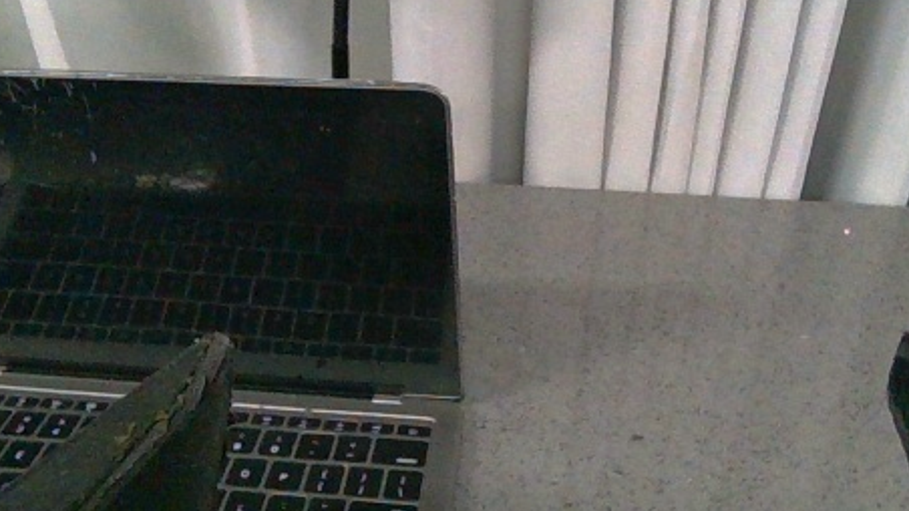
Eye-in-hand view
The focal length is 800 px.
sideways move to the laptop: left 3.5 inches
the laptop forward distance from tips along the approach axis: 8.3 inches
